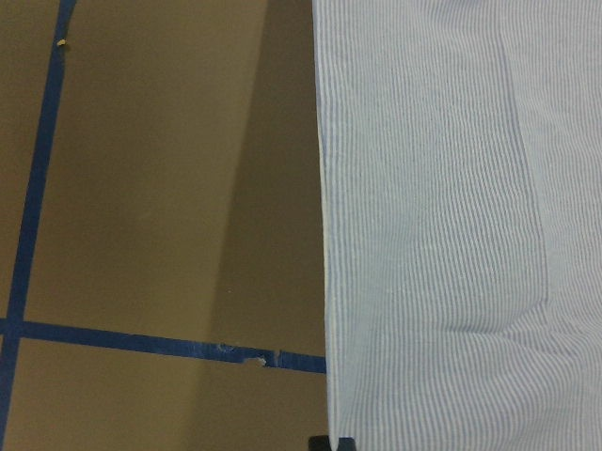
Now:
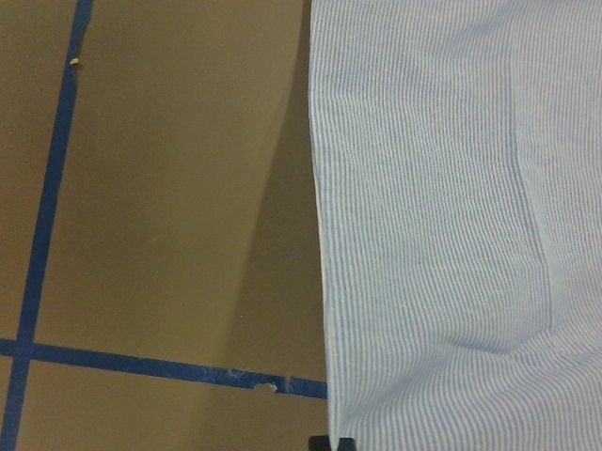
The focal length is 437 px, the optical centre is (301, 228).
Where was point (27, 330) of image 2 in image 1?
[17, 308]
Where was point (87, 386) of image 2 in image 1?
[78, 363]
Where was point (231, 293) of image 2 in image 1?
[220, 269]
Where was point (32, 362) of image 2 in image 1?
[22, 339]
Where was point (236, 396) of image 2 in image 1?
[226, 372]
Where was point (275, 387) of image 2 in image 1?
[264, 361]
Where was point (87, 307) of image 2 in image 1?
[76, 285]
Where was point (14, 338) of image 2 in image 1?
[4, 316]
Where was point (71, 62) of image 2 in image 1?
[59, 43]
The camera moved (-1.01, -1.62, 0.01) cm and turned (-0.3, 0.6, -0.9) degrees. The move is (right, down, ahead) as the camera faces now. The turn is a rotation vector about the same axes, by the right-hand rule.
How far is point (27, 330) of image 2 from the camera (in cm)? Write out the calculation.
Match in image 1: (17, 308)
Lens distortion: small
Corrected for the turn = (17, 308) rotated by (0.3, -0.6, 0.9) degrees = (9, 302)
Shift in y = 302 - 330 = -28 px
Pixels from centre = 302 - 228 = 74 px
Depth = (focal length × move down - pixels from centre × move ahead) / shift = (437 × (-1.62) - 74 × 0.01) / (-28) = (-707.94 - 0.74) / (-28) = -708.68 / (-28) = 25.3 cm
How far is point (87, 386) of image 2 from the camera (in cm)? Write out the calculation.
Match in image 1: (78, 363)
Lens distortion: small
Corrected for the turn = (78, 363) rotated by (0.3, -0.6, 0.9) degrees = (70, 358)
Shift in y = 358 - 386 = -28 px
Pixels from centre = 358 - 228 = 130 px
Depth = (focal length × move down - pixels from centre × move ahead) / shift = (437 × (-1.62) - 130 × 0.01) / (-28) = (-707.94 - 1.3) / (-28) = -709.24 / (-28) = 25.3 cm
